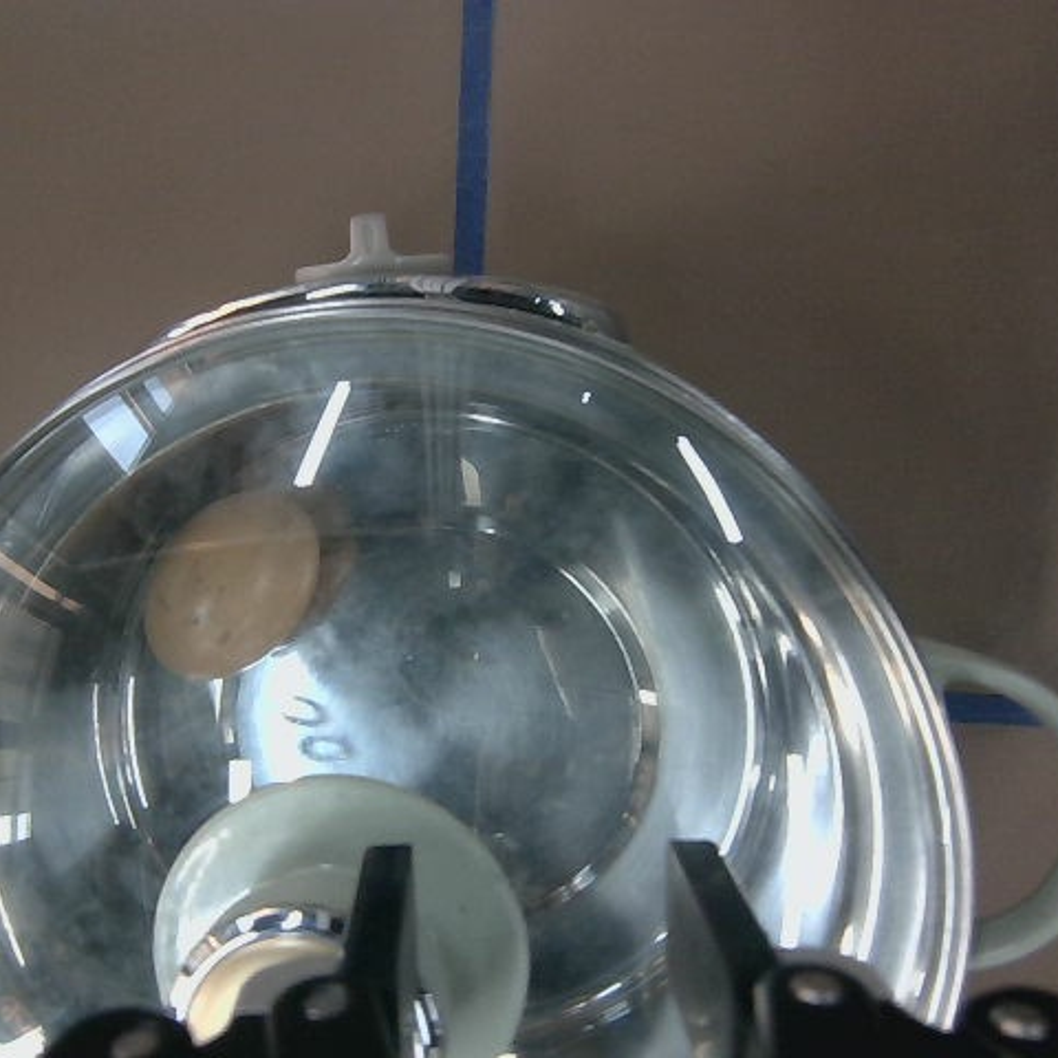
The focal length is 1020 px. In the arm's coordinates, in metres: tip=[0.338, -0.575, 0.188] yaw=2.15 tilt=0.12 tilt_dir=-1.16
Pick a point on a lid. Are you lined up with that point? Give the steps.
Lid: pixel (391, 530)
Spot straight below the gripper: (561, 691)
Error right in the image ≈ -0.048 m
Error up in the image ≈ 0.049 m
Image right, in the arm's axes = (cos(yaw), sin(yaw)) = (cos(2.15), sin(2.15)) = (-0.547, 0.837)
Image up, in the arm's axes = (-sin(yaw), cos(yaw)) = (-0.837, -0.547)
Move = error right × image right + error up × image up = -0.048 × (-0.547, 0.837) + 0.049 × (-0.837, -0.547) = (-0.015, -0.067) m
Goal = tip + move = (0.338, -0.575) + (-0.015, -0.067) = (0.323, -0.642) m
Distance to move = √((-0.015)² + (-0.067)²) = 0.069 m
Lined up (within 0.02 m)? 0.069 ≥ 0.02, so no
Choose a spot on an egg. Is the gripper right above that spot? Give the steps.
Egg: pixel (232, 583)
Spot straight below the gripper: (561, 691)
Error right in the image ≈ -0.087 m
Error up in the image ≈ 0.038 m
Image right, in the arm's axes = (cos(yaw), sin(yaw)) = (cos(2.15), sin(2.15)) = (-0.547, 0.837)
Image up, in the arm's axes = (-sin(yaw), cos(yaw)) = (-0.837, -0.547)
Move = error right × image right + error up × image up = -0.087 × (-0.547, 0.837) + 0.038 × (-0.837, -0.547) = (0.016, -0.094) m
Goal = tip + move = (0.338, -0.575) + (0.016, -0.094) = (0.354, -0.669) m
Distance to move = √(0.016² + (-0.094)²) = 0.095 m
Lined up (within 0.02 m)? 0.095 ≥ 0.02, so no
